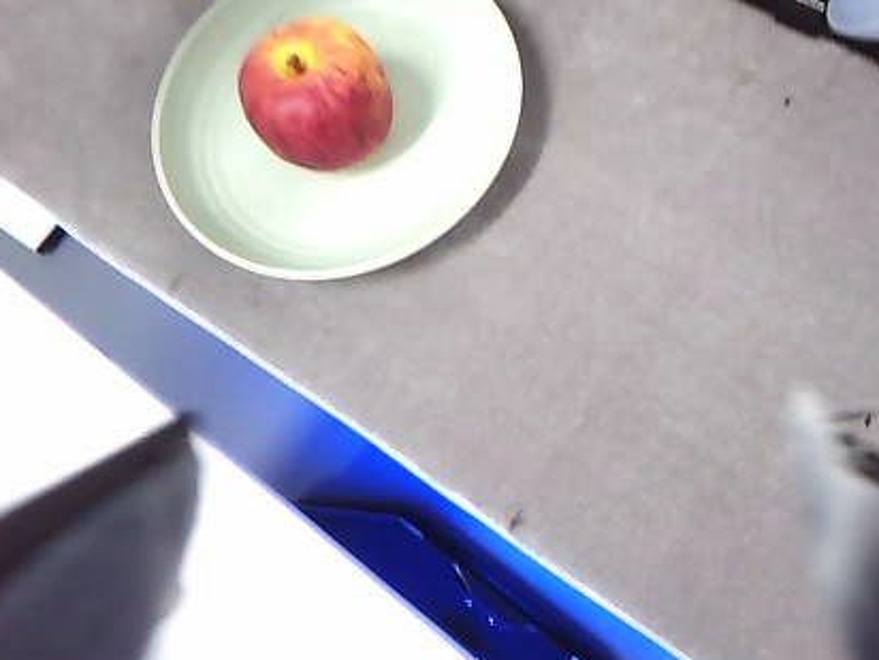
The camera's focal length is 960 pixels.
What's the distance from my viewpoint to the green plate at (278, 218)? Roughly is fine. Write numbers in words. Fifty centimetres
What is the current distance between the fingertips and the apple at (310, 80)? Roughly is fine. Write numbers in words. Thirty-five centimetres
sideways offset the green plate vs gripper
Roughly is fine. Write numbers in words. Twelve centimetres to the left
